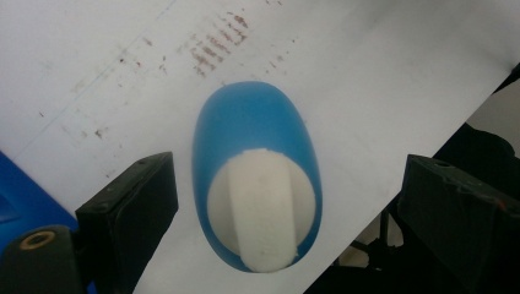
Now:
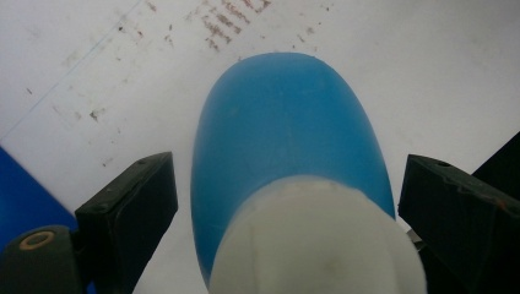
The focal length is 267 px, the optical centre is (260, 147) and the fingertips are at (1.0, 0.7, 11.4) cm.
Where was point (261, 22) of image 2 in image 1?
[240, 52]
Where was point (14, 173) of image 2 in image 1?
[27, 186]
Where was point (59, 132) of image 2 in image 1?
[67, 149]
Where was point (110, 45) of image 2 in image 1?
[113, 74]
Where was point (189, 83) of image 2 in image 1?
[181, 104]
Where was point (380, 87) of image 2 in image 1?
[339, 102]
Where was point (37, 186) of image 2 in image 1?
[47, 197]
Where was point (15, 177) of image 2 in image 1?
[28, 189]
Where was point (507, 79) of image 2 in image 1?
[439, 92]
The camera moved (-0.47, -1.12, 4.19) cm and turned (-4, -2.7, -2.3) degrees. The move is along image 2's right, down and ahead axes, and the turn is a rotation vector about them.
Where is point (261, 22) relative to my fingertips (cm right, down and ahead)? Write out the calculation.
In image 1: (240, 52)
Lens distortion: small
With the camera's turn undone = (240, 52) rotated by (4, 2.7, 2.3) degrees = (257, 30)
Shift in y = 30 - 22 = 8 px, too small to triangulate
Estimated depth: about 22.1 cm
Right of the camera = (x - centre x) * depth / focal length = (261 - 260) * 22.1 / 267 = 0.1 cm
Down from the camera = (y - centre y) * depth / focal length = (22 - 147) * 22.1 / 267 = -10.3 cm
From the fingertips = (right, down, depth) - fingertips = (0.1, -10.3, 22.1) - (1.0, 0.7, 11.4) = (-0.9, -11.0, 10.7) cm
Would closing now pinch that exact spot? no
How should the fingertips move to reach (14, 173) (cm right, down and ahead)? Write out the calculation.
In image 1: (27, 186)
Lens distortion: small
With the camera's turn undone = (27, 186) rotated by (4, 2.7, 2.3) degrees = (49, 157)
Shift in x = 49 - 14 = 35 px
Pixels from centre = 49 - 260 = -211 px
Depth = (focal length * move right - pixels from centre * move ahead) / shift = (267 * (-0.47) - (-211) * 4.19) / 35 = (-125.49 - (-884.09)) / 35 = 758.6 / 35 = 21.7 cm
Right of the camera: about -20.2 cm
Down from the camera: about 2.1 cm
From the fingertips = (right, down, depth) - fingertips = (-20.2, 2.1, 21.7) - (1.0, 0.7, 11.4) = (-21.2, 1.4, 10.3) cm
Would closing now pinch that exact spot? no
